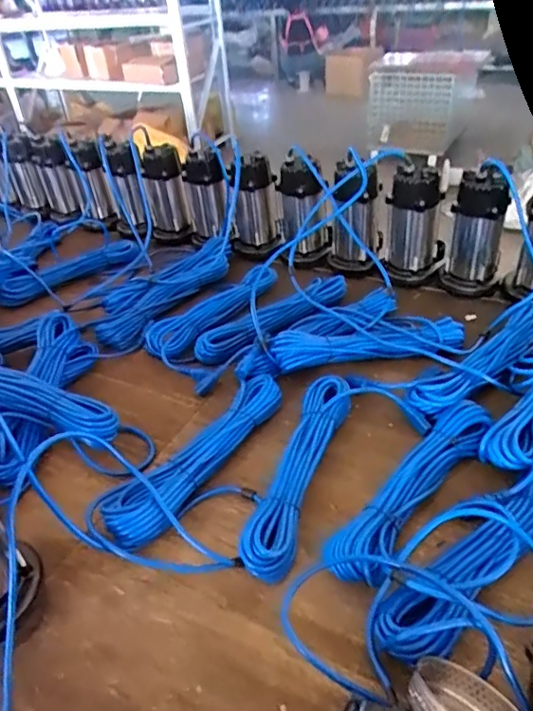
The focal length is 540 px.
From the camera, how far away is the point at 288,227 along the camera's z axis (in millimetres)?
1344

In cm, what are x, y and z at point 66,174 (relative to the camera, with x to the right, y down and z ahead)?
(-56.6, -51.2, 153.0)

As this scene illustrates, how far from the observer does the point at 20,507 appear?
78.4cm

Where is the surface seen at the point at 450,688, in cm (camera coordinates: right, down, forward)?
(17.8, 32.4, 52.4)

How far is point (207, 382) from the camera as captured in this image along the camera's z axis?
939 mm

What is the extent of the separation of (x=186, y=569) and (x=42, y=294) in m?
0.810

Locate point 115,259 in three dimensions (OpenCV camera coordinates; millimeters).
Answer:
(-370, -235, 1320)

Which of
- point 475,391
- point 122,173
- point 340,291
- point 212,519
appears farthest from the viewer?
point 122,173

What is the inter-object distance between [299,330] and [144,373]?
31.1 cm

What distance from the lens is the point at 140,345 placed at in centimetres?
106.0

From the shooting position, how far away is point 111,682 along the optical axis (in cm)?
57.7

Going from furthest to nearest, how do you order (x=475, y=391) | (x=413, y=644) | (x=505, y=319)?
(x=505, y=319)
(x=475, y=391)
(x=413, y=644)

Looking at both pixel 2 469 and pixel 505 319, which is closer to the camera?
pixel 2 469

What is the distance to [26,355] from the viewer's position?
1090mm

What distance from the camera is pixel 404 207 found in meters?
1.098

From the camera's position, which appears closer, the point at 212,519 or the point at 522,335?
the point at 212,519

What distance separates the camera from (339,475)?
0.786 m

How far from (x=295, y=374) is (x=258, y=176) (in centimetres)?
55.2

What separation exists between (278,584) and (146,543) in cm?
18.0

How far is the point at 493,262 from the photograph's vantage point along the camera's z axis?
1.118m

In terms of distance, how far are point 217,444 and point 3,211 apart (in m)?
1.183

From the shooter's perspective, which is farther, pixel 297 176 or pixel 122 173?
pixel 122 173

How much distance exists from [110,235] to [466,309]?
1031mm
